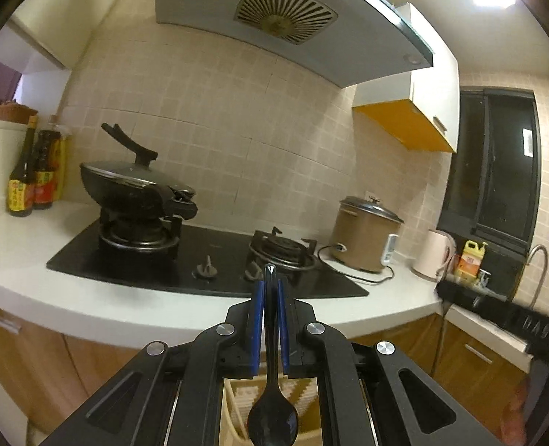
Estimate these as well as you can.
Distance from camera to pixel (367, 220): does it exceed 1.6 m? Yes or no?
no
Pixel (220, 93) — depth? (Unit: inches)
approximately 28.5 in
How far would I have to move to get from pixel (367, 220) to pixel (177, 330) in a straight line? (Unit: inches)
approximately 26.8 in
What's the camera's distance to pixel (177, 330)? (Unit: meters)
approximately 0.255 m
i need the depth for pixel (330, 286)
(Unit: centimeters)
approximately 53.5 cm
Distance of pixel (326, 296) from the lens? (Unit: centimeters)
approximately 47.4 cm
